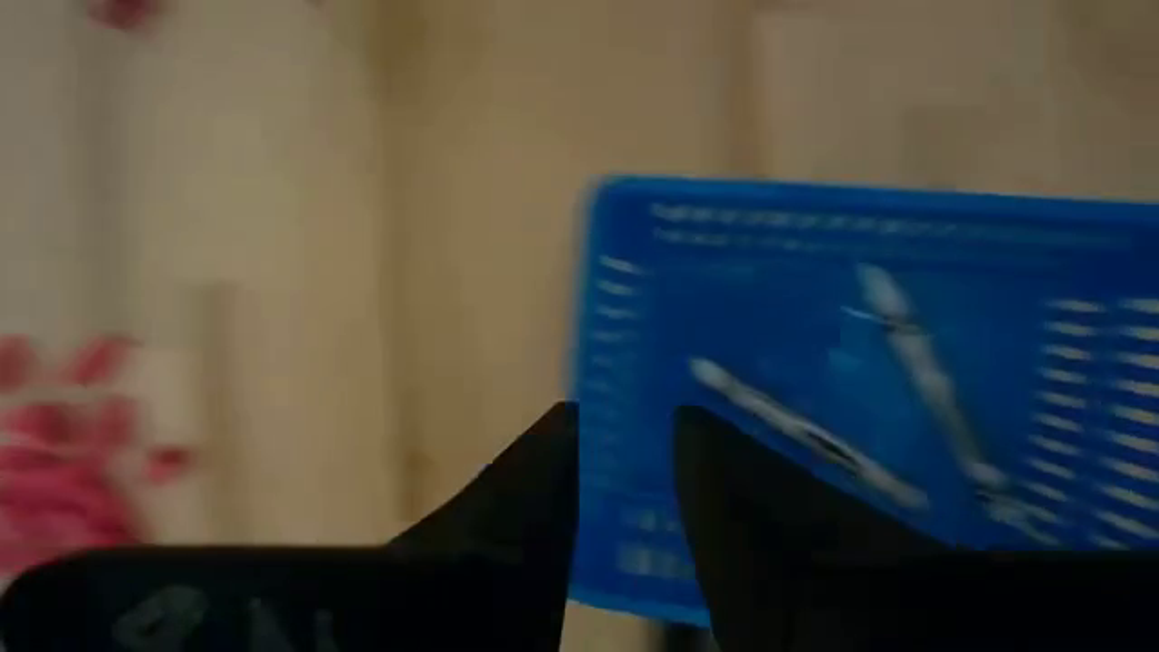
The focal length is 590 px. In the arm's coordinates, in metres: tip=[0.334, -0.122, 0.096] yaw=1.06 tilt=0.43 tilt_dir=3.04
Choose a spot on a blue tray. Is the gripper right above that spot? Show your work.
Blue tray: pixel (1015, 236)
Going straight down, the gripper lands at: (663, 398)
Error right in the image ≈ 0.094 m
Error up in the image ≈ 0.046 m
Image right, in the arm's axes = (cos(yaw), sin(yaw)) = (cos(1.06), sin(1.06)) = (0.489, 0.872)
Image up, in the arm's axes = (-sin(yaw), cos(yaw)) = (-0.872, 0.489)
Move = error right × image right + error up × image up = 0.094 × (0.489, 0.872) + 0.046 × (-0.872, 0.489) = (0.006, 0.104) m
New position = tip + move = (0.334, -0.122) + (0.006, 0.104) = (0.340, -0.018) m
Distance to move = √(0.006² + 0.104²) = 0.104 m
Lined up (within 0.02 m)? 0.104 ≥ 0.02, so no
